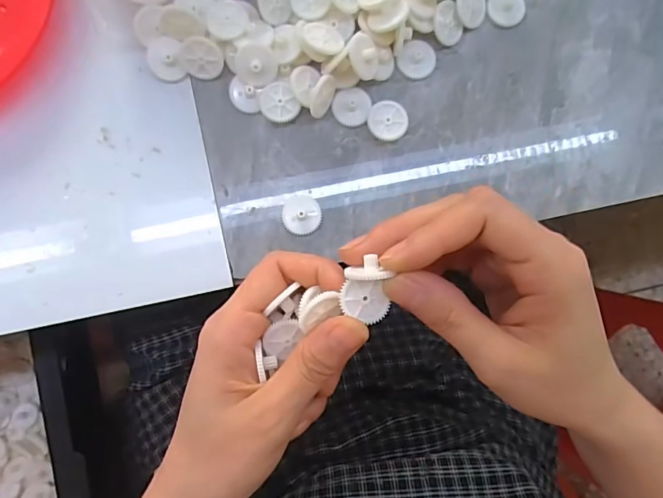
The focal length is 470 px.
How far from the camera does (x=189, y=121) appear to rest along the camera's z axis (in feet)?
0.845

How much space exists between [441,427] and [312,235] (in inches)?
7.21

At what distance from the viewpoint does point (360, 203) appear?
25.8 cm

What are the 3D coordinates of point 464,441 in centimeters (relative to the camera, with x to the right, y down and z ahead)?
(9.8, 14.1, 33.6)

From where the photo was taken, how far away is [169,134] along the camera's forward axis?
25.7 centimetres

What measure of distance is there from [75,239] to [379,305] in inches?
6.66

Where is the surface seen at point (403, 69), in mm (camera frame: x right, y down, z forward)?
(40, -100, 261)

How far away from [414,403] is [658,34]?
0.965ft

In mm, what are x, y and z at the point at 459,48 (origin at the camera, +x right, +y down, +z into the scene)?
(73, -114, 266)

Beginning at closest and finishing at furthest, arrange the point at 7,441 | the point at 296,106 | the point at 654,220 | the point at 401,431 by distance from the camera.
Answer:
the point at 296,106 → the point at 401,431 → the point at 7,441 → the point at 654,220

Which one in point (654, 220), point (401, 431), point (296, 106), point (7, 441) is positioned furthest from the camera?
point (654, 220)

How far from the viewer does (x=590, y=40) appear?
0.885 feet

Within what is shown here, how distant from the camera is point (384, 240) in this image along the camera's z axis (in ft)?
0.633

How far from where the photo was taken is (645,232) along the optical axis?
1.060m

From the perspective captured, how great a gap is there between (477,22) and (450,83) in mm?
38

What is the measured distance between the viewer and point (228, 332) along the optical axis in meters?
0.200

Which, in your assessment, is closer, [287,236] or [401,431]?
[287,236]

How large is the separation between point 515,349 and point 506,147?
12.8cm

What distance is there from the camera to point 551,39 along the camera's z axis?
10.56 inches

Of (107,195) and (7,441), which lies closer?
(107,195)

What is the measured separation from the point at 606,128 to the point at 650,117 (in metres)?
0.029

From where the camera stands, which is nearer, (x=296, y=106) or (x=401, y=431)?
(x=296, y=106)

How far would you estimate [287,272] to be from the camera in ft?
0.691
